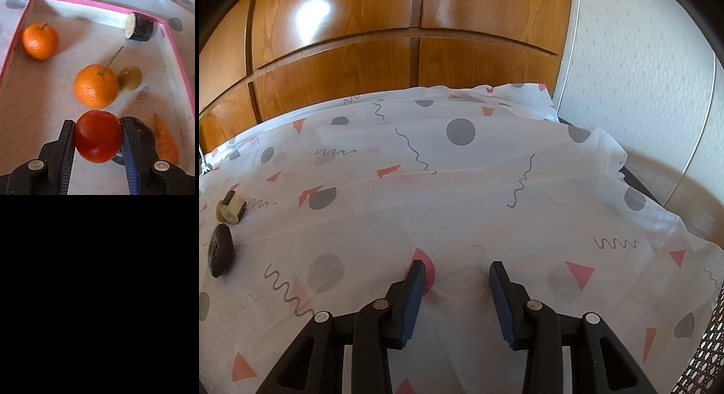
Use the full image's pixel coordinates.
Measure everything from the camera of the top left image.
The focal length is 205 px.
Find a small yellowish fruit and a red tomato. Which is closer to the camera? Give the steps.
Small yellowish fruit: at (131, 78), depth ≈ 20.1 cm
Red tomato: at (98, 136), depth ≈ 10.3 cm
Comparison: 10.3 < 20.1
Closer to the camera: red tomato
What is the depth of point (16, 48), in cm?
19.1
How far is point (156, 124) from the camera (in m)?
0.195
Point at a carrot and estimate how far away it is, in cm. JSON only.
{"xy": [165, 139], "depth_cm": 17.6}
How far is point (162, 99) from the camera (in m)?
0.223
